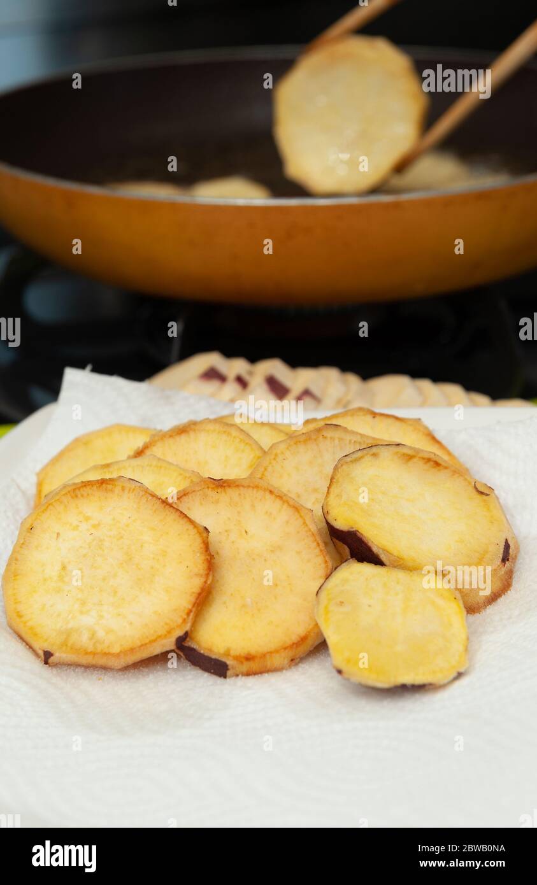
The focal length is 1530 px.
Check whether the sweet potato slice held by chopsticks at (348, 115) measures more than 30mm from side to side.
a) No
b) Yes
b)
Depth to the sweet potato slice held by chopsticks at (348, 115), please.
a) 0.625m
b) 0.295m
a)
